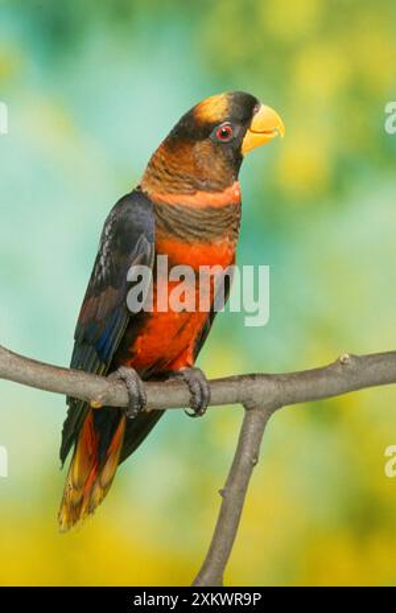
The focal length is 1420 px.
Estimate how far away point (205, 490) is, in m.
0.765
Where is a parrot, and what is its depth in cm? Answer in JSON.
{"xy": [157, 337], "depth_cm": 68.9}
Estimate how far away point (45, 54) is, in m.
0.748
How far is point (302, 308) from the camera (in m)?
0.772
